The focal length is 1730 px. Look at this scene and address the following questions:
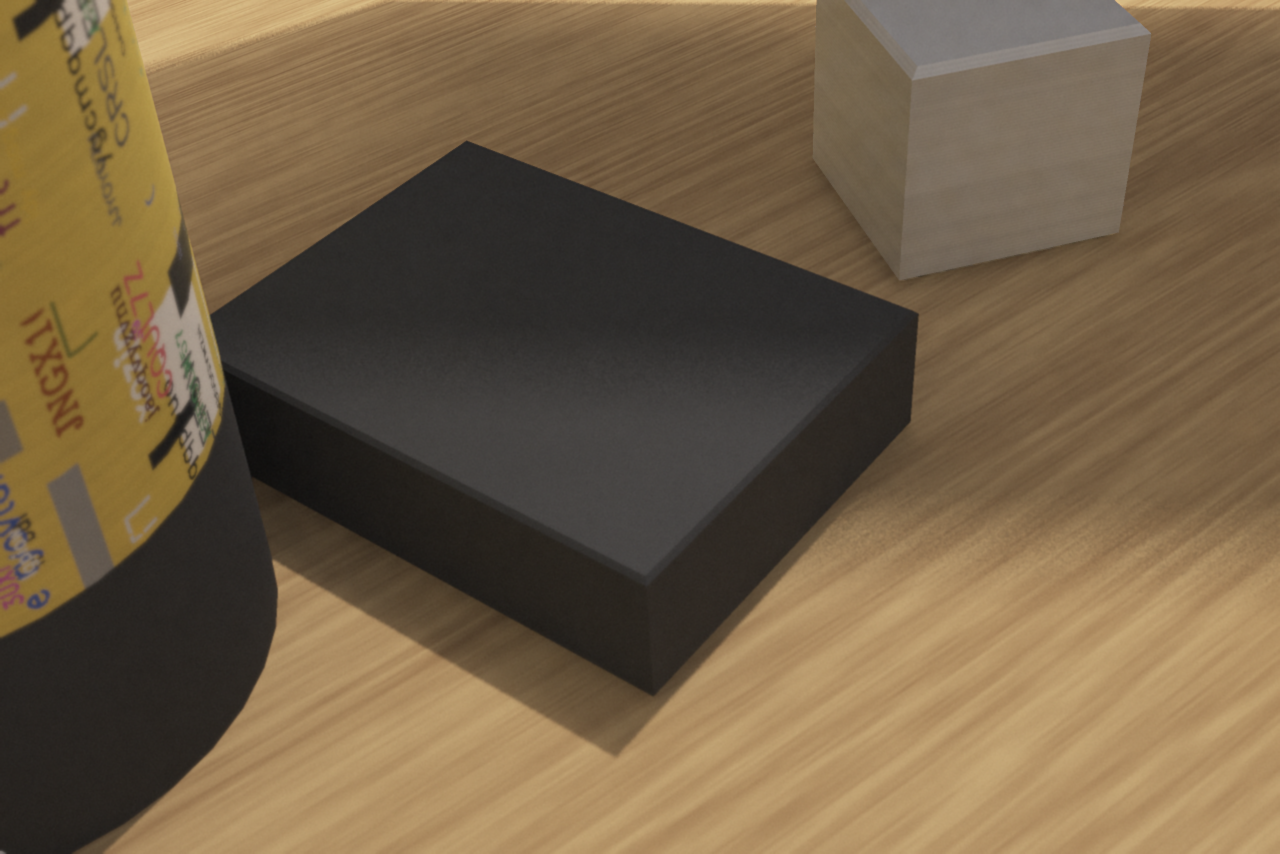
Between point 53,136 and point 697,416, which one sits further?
point 697,416

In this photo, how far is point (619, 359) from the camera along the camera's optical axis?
0.848 feet

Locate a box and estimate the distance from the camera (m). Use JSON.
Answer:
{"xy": [564, 401], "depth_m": 0.252}

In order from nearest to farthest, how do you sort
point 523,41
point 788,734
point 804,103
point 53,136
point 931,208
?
point 53,136 < point 788,734 < point 931,208 < point 804,103 < point 523,41

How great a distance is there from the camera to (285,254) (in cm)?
32.5

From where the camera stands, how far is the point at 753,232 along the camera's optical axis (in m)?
0.323

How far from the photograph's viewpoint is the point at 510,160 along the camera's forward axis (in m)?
0.302

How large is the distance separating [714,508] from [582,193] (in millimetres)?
81

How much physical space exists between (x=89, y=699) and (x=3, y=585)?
0.024 metres

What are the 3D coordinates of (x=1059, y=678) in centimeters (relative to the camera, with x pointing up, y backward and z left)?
(-3.5, -23.9, -5.8)

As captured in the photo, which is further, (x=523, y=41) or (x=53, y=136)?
(x=523, y=41)

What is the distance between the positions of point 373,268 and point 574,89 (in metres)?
0.103

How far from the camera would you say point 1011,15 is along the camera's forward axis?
0.293 meters

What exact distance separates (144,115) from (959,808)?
5.21 inches

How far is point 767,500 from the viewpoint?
245mm

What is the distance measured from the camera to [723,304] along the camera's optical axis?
26.8cm

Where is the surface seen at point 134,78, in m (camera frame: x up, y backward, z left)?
(0.040, -0.196, 0.057)

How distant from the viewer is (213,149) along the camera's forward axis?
35.4 centimetres
